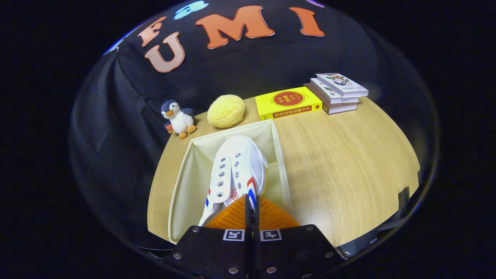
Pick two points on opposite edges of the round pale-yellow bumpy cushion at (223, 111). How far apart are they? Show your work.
Real size ≈ 15.2 cm
Edges: (207, 111), (245, 111)
Apparent size = 245 − 207 = 38 px
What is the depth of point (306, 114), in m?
0.45
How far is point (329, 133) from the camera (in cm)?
36.2
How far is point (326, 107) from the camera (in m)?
0.41
